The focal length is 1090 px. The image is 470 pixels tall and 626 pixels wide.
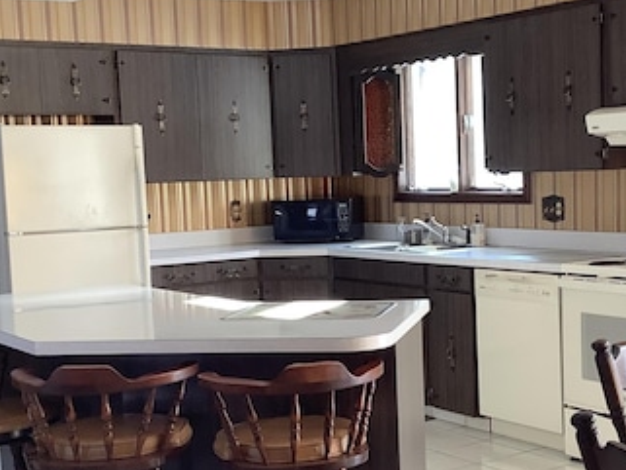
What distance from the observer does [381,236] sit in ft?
23.1

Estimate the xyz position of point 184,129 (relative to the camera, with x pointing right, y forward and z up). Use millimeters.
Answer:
(-766, 6654, 630)

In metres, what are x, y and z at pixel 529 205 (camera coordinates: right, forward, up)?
(1.19, 5.94, 0.16)

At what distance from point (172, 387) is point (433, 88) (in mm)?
3585

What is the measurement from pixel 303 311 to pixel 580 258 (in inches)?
79.4

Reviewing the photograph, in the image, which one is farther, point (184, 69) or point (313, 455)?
point (184, 69)

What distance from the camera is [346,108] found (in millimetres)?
6868

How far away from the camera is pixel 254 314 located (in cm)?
361

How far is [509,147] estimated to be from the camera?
18.6ft

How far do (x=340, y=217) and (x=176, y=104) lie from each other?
3.98ft

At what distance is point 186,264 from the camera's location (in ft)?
20.5

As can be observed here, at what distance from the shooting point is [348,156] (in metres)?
6.87

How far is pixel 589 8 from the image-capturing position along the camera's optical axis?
5.13 metres

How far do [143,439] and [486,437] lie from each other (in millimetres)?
2757

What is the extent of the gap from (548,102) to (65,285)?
2657 millimetres

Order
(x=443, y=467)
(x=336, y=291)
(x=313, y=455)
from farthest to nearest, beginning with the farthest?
(x=336, y=291), (x=443, y=467), (x=313, y=455)

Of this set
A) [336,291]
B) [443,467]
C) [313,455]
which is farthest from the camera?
[336,291]

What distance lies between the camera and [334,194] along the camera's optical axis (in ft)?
24.3

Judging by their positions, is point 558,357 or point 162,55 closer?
point 558,357

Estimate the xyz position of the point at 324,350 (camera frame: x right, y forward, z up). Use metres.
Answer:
(0.03, 3.07, -0.32)

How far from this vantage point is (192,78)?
6.70 m

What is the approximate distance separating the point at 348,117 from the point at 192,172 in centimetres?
103
